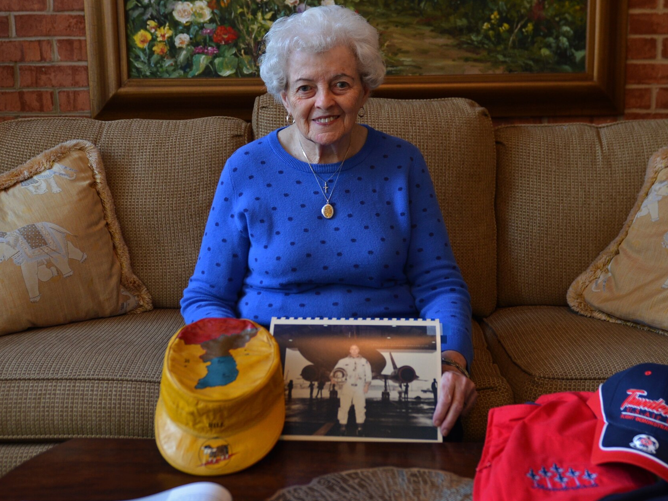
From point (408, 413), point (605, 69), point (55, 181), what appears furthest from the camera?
point (605, 69)

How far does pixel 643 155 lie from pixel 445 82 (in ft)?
2.41

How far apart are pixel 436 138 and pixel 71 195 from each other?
1.03m

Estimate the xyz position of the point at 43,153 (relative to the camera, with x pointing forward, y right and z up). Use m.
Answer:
(1.74, -0.81, 0.27)

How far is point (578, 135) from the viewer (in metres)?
1.87

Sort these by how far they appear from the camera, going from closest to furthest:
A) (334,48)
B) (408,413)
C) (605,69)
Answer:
(408,413) → (334,48) → (605,69)

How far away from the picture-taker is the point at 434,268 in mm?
1411

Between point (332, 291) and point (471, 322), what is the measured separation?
0.39 m

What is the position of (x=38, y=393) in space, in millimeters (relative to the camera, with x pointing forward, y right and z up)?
(1344, -641, -310)

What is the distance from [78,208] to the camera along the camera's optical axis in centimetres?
168

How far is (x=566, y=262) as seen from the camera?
179 cm

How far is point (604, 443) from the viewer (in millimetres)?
839

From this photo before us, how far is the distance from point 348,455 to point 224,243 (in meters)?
0.62

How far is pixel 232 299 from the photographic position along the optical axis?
144 centimetres

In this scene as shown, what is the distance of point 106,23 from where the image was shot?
2.19 metres

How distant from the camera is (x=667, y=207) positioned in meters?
1.64

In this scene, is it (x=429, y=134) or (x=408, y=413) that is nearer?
(x=408, y=413)

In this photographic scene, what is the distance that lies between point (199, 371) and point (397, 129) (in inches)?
41.7

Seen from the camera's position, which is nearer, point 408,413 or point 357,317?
point 408,413

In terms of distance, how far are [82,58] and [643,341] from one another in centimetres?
204

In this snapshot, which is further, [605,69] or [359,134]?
[605,69]

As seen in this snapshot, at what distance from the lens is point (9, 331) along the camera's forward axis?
1584mm

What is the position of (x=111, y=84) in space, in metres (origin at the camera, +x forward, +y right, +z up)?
(2.22, -0.80, 0.59)
